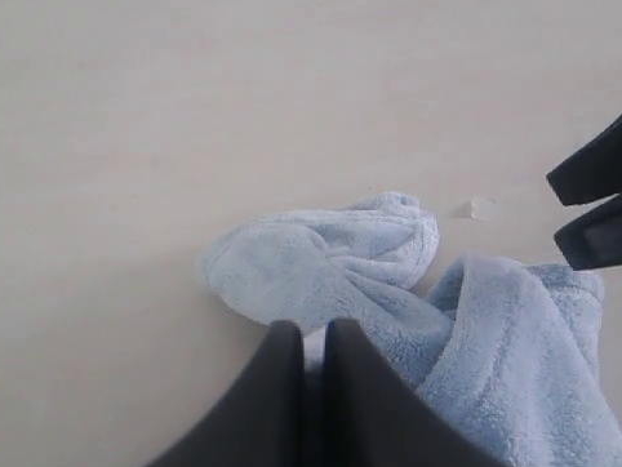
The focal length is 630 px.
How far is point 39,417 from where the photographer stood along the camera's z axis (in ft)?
1.302

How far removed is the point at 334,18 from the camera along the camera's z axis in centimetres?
55.2

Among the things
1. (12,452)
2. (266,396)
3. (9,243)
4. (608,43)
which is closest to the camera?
(266,396)

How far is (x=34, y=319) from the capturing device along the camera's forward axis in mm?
427

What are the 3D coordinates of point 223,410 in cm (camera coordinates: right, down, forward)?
(-1.1, 2.3, 8.3)

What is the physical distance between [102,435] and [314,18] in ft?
1.224

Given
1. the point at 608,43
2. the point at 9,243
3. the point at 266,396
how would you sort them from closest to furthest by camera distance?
the point at 266,396, the point at 9,243, the point at 608,43

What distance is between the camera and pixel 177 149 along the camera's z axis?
19.33 inches

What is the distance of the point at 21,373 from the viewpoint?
0.410 metres

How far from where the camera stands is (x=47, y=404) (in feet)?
1.313

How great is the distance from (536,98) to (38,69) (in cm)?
40.8

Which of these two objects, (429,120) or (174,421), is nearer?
(174,421)

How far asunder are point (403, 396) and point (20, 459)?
0.369 m

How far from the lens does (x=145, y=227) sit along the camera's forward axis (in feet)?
1.505

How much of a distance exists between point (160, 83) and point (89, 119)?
0.210ft

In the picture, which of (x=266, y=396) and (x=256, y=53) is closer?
(x=266, y=396)

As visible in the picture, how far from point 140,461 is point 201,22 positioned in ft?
1.191

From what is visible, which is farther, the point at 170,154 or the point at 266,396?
the point at 170,154

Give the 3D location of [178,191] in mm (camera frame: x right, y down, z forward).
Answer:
(-98, -31, 472)

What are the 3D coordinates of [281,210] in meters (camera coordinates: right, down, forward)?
(-0.021, -0.016, 0.461)

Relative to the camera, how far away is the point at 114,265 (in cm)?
44.5

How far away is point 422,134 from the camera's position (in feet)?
1.607

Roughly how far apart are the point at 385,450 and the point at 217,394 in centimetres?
34.3
